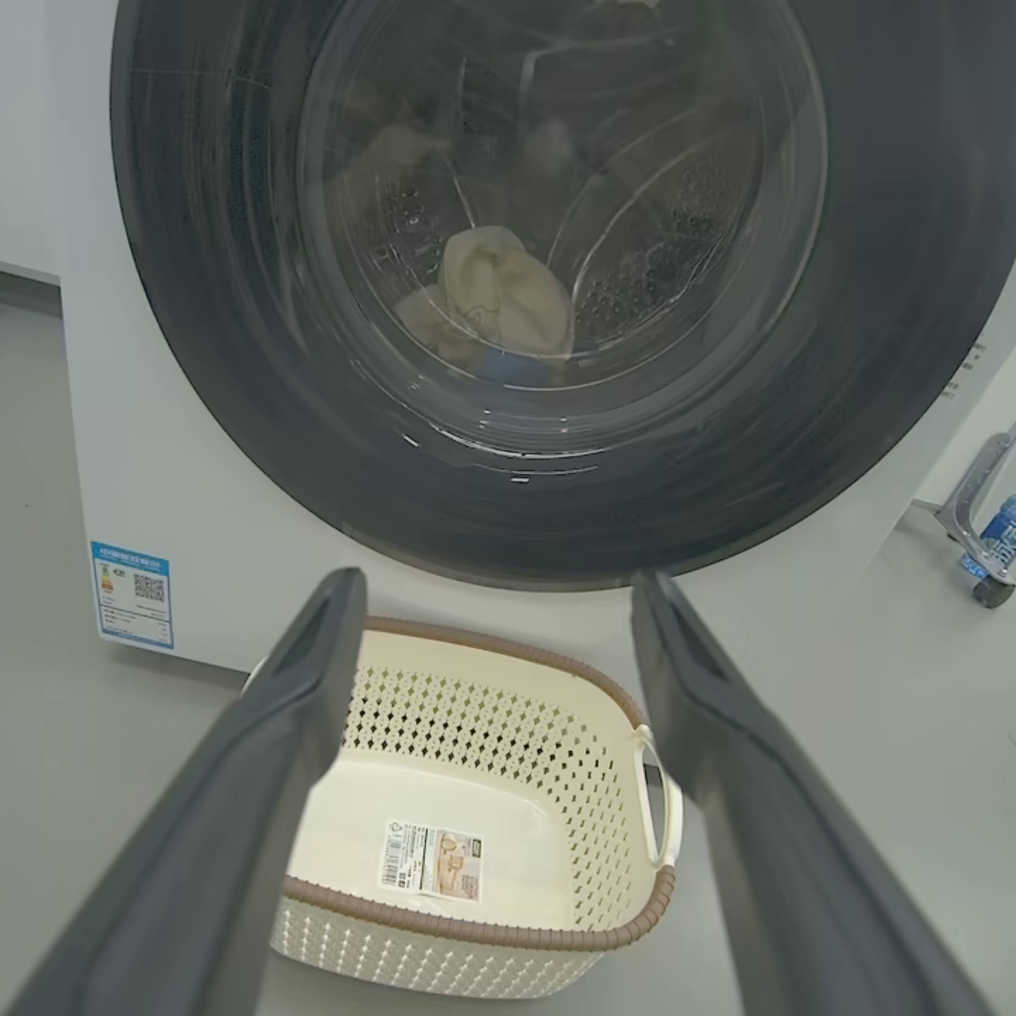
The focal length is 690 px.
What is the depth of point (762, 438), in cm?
42.4
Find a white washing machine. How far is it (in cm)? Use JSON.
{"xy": [536, 270], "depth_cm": 49.9}
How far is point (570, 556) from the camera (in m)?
0.47
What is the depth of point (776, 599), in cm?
51.8
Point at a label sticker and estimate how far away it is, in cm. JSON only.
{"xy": [130, 573], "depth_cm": 55.9}
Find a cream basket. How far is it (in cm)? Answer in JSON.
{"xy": [500, 742], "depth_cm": 59.2}
